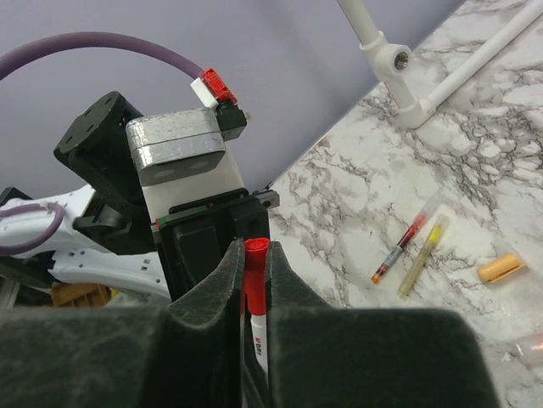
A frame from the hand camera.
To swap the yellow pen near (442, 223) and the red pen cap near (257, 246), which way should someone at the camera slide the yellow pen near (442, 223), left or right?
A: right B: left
B
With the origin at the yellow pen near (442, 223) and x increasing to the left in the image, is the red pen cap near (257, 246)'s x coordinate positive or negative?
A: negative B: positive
B
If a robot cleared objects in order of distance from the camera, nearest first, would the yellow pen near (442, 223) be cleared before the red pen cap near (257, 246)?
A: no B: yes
A
